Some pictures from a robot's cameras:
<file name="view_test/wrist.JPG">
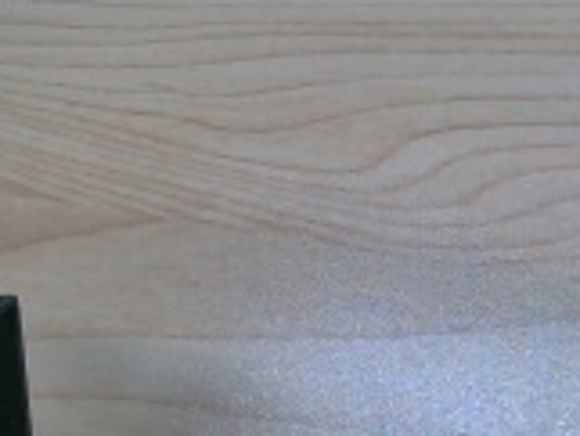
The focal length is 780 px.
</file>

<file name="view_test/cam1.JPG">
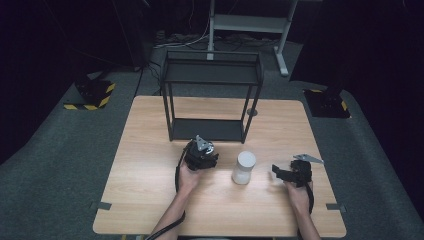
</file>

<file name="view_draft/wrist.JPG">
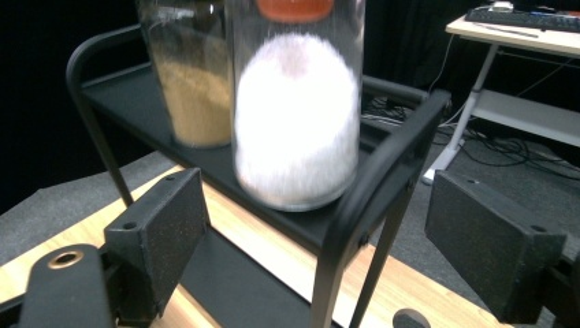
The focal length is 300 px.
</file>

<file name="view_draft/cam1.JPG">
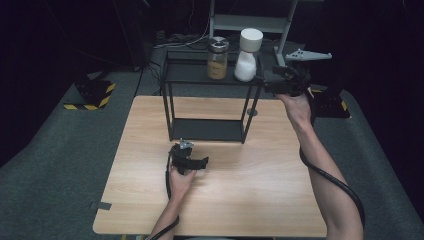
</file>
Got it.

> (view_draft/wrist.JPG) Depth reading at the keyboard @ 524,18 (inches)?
46.0 inches
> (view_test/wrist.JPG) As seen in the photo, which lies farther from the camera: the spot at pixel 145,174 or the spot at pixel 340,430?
the spot at pixel 145,174
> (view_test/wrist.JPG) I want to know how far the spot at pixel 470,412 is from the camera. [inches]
3.3 inches
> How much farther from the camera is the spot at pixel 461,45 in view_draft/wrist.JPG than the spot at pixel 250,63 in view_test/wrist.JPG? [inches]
63.5 inches
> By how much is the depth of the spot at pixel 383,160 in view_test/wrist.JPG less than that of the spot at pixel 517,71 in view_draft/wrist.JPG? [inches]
58.9 inches
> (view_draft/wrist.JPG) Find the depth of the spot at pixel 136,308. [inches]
2.7 inches
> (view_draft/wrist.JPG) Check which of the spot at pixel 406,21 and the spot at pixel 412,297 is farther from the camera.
the spot at pixel 406,21
